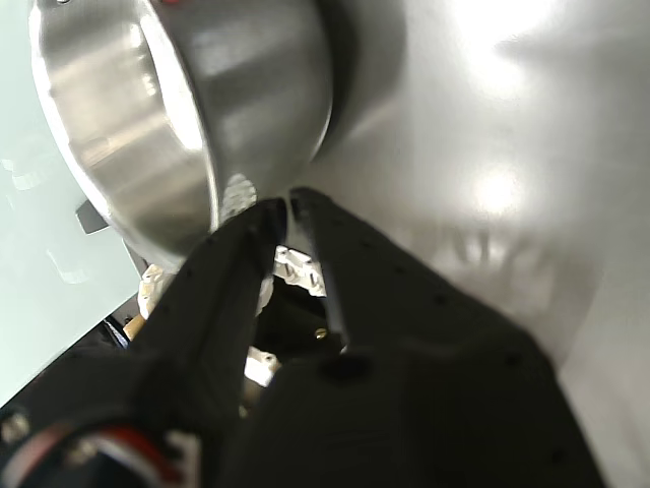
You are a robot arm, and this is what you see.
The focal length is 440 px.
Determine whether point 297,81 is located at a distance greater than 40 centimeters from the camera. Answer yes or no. no
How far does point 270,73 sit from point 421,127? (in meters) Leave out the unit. 0.081
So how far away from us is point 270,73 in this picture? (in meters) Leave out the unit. 0.168
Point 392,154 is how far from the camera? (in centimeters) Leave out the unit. 22.8
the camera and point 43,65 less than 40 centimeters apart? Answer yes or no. yes
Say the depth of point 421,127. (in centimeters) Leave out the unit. 20.5
